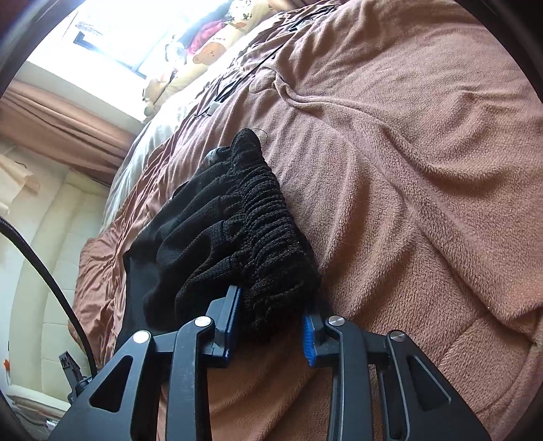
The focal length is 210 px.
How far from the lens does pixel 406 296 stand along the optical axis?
0.080m

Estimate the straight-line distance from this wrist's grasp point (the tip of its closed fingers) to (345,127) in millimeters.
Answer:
130

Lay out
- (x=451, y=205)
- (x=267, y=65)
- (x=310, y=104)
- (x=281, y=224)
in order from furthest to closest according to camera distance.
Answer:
(x=267, y=65) → (x=310, y=104) → (x=281, y=224) → (x=451, y=205)

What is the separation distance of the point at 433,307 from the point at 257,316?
8.4cm

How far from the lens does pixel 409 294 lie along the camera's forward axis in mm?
79

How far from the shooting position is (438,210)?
3.13 inches

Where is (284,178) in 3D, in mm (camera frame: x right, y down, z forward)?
(12, -42, 175)

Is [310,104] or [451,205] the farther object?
[310,104]

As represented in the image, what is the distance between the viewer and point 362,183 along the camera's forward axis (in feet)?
0.393

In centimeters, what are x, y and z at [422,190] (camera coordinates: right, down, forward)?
(8.0, -2.0, 8.9)

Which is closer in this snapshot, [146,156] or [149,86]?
[146,156]

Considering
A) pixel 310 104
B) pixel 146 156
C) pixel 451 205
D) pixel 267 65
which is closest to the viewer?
pixel 451 205

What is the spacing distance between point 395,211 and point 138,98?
5.368 ft

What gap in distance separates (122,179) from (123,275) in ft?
2.067

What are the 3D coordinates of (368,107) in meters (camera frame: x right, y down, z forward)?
(0.077, -0.094, 0.132)

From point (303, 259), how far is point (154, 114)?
1371mm

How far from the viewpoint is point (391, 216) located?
10.0 cm

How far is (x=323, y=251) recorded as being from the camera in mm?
123

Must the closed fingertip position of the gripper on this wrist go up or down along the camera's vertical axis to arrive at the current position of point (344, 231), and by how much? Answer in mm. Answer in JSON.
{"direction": "up", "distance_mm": 35}

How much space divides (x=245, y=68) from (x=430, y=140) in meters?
0.421

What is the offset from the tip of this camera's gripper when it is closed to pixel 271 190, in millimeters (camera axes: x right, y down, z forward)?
(0, -61, 5)

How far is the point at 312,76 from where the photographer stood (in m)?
0.201

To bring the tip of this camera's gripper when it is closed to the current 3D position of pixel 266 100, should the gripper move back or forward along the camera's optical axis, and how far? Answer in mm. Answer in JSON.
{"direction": "forward", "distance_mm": 110}

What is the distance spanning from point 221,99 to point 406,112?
1.182 ft

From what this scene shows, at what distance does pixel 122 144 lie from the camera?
3.345 feet

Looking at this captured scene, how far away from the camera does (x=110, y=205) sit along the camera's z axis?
85.7 centimetres
